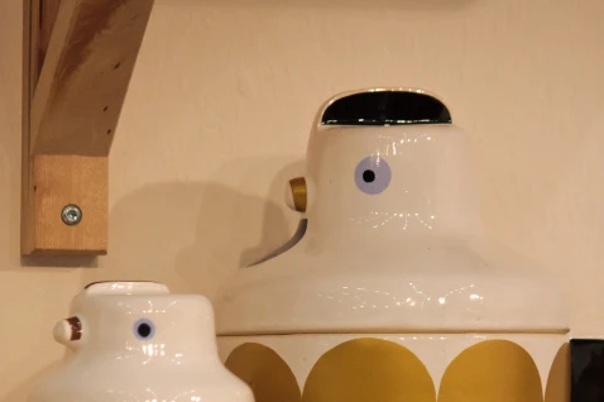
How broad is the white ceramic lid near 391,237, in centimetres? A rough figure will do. 13 cm
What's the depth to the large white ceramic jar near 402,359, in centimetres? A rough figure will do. 87 cm
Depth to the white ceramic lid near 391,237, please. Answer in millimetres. 892 mm
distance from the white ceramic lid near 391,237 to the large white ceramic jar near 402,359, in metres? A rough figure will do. 0.06 m
